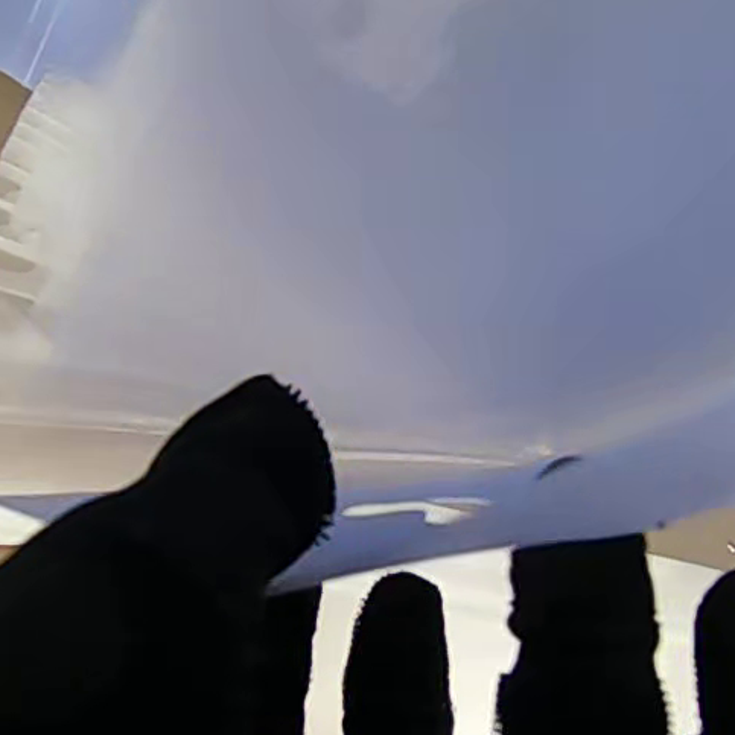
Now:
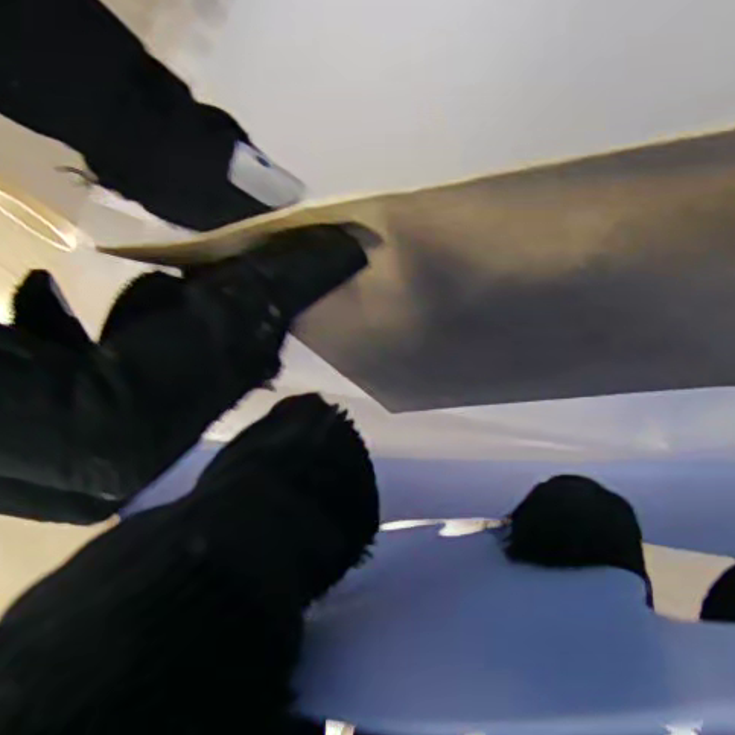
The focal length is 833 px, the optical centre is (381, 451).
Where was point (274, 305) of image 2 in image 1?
moved
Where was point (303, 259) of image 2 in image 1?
moved
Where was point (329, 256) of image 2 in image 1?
moved
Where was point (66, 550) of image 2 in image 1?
out of view
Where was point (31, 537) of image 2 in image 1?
out of view
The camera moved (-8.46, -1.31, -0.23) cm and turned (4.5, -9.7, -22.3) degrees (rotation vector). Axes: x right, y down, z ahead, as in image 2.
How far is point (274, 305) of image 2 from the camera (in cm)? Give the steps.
In image 1: it moved, so can't triangulate
Depth by eye ≈ 14.2 cm
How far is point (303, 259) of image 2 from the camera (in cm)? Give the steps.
In image 1: it moved, so can't triangulate
Depth by eye ≈ 14.9 cm
